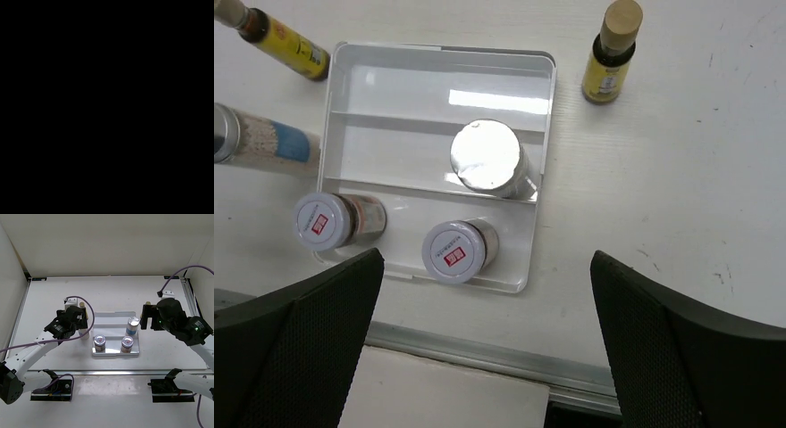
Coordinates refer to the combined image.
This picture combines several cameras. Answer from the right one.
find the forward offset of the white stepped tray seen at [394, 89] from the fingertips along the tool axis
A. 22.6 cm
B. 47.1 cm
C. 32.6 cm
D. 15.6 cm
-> C.
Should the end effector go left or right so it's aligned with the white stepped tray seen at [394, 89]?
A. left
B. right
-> A.
